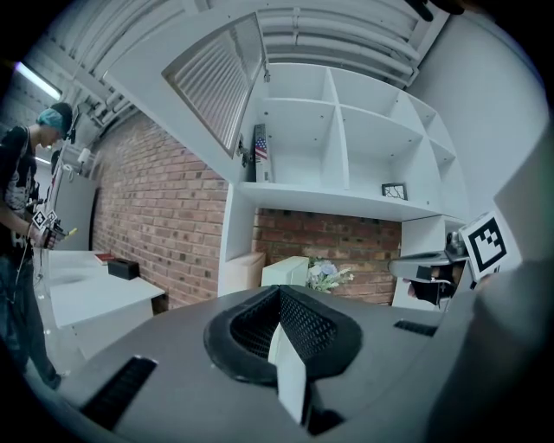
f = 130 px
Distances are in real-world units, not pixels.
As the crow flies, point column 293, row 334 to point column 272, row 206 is 46.1 centimetres.
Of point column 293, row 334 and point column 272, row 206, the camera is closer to point column 293, row 334.
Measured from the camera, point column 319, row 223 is 58.9 centimetres away.
